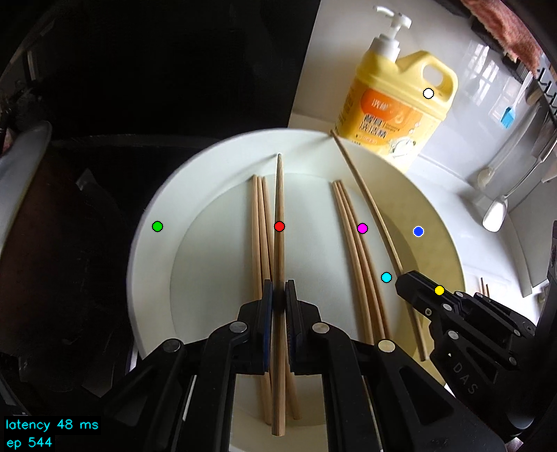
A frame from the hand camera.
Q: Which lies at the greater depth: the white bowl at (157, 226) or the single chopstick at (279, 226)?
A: the single chopstick
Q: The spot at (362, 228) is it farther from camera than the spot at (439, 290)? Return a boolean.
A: true
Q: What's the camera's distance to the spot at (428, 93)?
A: approx. 169 millimeters
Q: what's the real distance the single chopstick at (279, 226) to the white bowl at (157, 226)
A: approx. 94 millimeters
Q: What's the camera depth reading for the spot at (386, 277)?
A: approx. 202 millimeters
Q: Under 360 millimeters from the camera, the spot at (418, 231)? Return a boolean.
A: true
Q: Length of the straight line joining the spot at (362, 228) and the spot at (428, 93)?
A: approx. 195 millimeters
